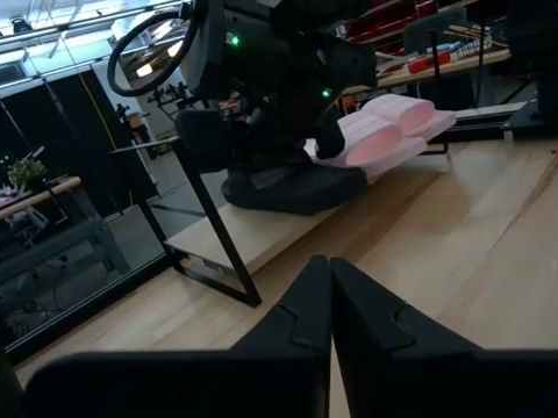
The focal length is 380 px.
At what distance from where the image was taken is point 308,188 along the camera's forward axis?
0.422 m

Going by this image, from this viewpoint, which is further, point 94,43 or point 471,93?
point 94,43

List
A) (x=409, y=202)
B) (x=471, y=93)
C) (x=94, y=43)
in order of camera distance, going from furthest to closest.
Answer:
(x=94, y=43)
(x=471, y=93)
(x=409, y=202)

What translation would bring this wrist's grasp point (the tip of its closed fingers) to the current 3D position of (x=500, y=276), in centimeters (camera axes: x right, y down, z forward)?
(16.6, 3.6, 18.9)

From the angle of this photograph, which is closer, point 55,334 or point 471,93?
point 55,334

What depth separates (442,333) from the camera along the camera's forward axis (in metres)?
0.061

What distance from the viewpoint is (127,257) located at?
339.0 centimetres

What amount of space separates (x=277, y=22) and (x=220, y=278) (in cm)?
28.4

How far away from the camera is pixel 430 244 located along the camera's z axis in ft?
1.231

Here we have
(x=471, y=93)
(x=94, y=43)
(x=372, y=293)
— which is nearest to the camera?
(x=372, y=293)

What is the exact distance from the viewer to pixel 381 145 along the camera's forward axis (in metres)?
0.472

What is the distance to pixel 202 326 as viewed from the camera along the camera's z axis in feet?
1.276

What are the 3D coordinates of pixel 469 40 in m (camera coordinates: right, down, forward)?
(1.046, -0.931, 2.018)

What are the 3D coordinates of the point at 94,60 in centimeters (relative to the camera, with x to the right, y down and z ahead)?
(-222.4, -179.1, 462.9)

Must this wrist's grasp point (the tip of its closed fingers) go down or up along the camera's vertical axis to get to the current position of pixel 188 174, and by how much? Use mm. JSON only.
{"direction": "up", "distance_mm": 49}

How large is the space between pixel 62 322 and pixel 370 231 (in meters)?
0.400

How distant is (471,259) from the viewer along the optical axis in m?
0.331

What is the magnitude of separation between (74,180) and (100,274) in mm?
885

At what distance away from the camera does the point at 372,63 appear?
337mm

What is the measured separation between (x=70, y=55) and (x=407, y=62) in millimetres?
4021

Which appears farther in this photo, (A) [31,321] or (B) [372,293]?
(A) [31,321]

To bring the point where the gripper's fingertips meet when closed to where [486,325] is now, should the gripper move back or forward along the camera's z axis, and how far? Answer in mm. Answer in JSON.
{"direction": "forward", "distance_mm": 150}

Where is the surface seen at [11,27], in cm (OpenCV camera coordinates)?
(-287.3, -195.2, 414.3)

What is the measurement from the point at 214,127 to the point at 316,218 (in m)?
0.149

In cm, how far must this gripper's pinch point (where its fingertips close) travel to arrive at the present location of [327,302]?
3.3

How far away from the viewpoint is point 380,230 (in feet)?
1.445

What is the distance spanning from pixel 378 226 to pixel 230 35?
0.904 ft
